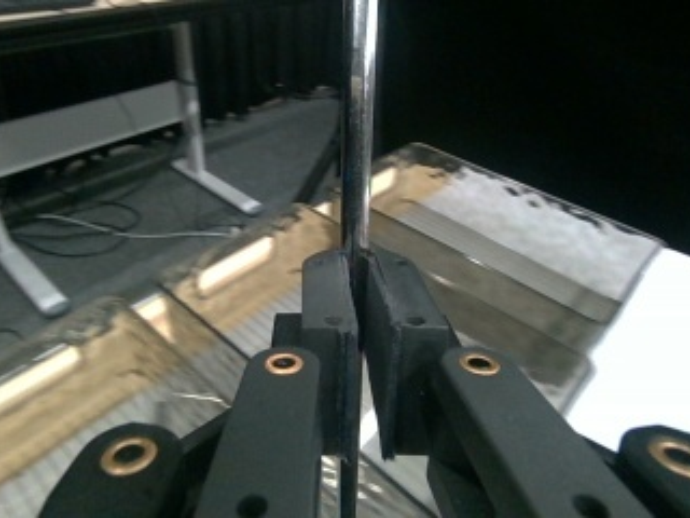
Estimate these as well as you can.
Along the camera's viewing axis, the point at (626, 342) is 43.0 centimetres out.
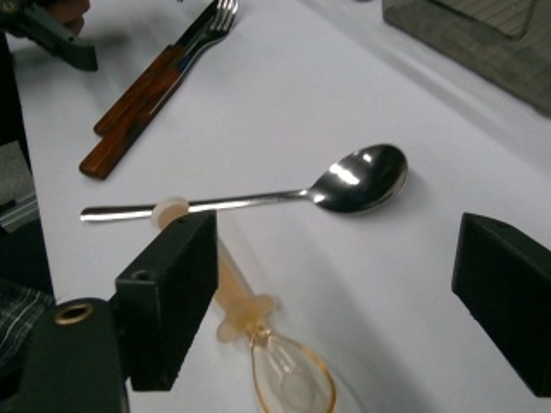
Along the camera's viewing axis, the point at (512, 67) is 19.0 centimetres out.
